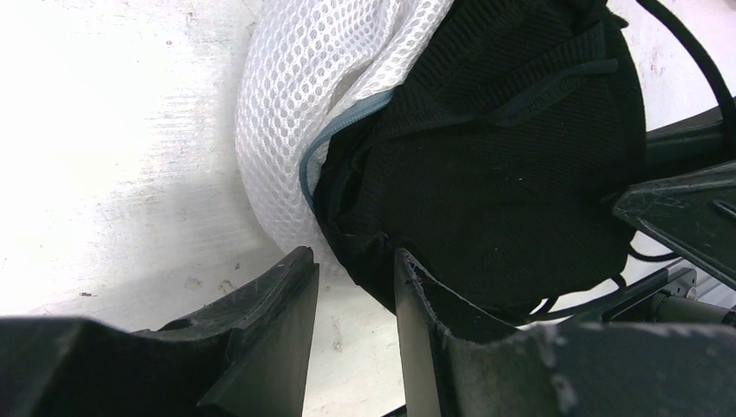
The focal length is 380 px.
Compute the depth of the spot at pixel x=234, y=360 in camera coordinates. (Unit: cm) About 6.2cm
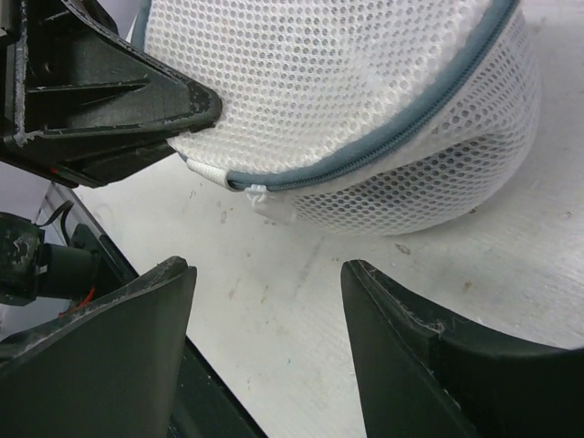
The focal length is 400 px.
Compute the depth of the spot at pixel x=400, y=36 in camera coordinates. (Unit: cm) About 13.3cm
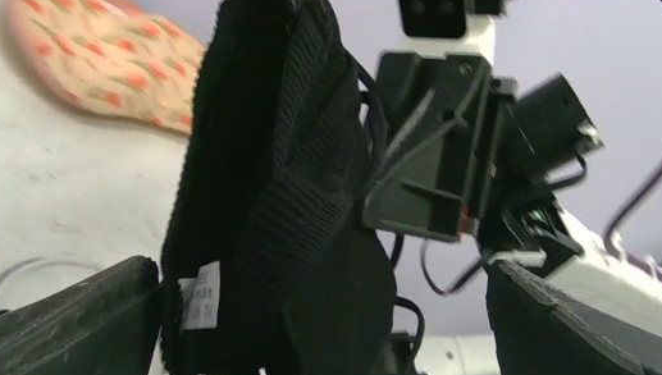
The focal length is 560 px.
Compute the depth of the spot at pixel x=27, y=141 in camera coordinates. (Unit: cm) About 50.8cm
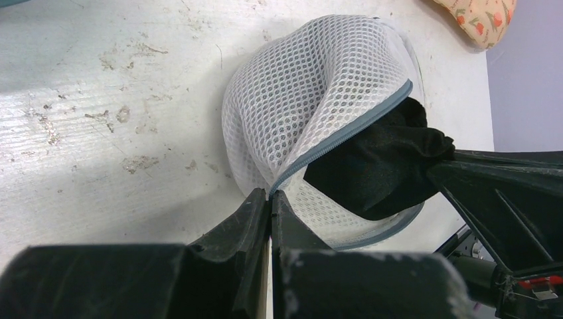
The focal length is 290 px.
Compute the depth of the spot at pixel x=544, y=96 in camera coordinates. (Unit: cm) About 52.9cm
